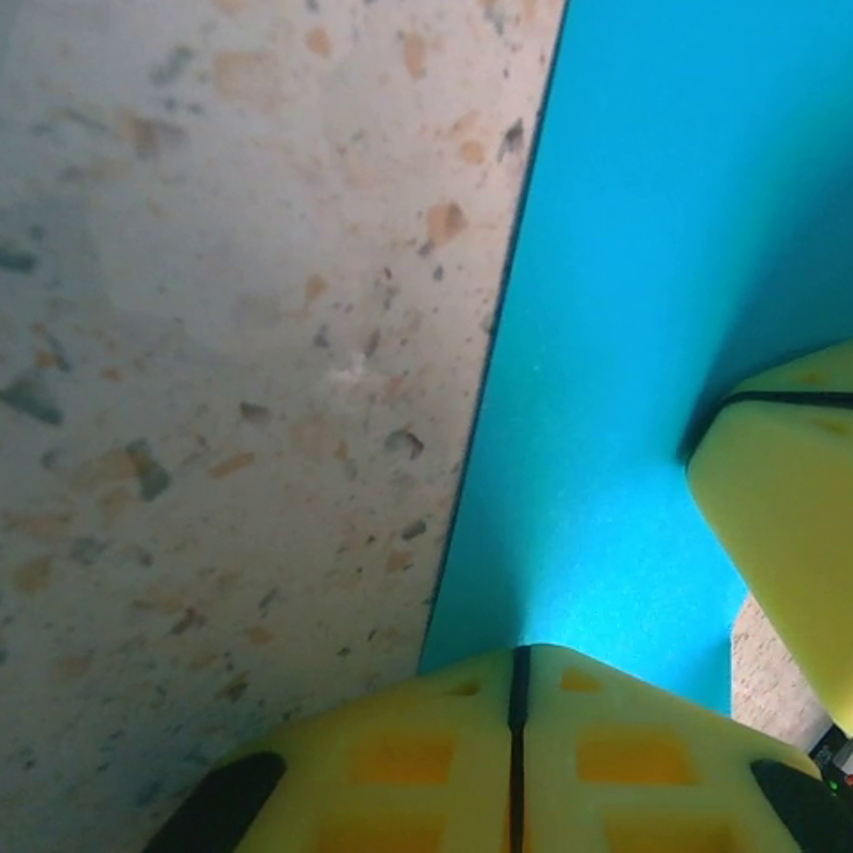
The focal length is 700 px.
**Based on this wrist cam shot, is the teal paper at <757, 165> left of where the TCP is now? (yes/no)**
no

**Robot, how far forward along the tool axis is the teal paper at <757, 165> from your fingertips, in cm?**
~2cm

**need the TCP aimed at the teal paper at <757, 165>, camera frame up or down?**
up

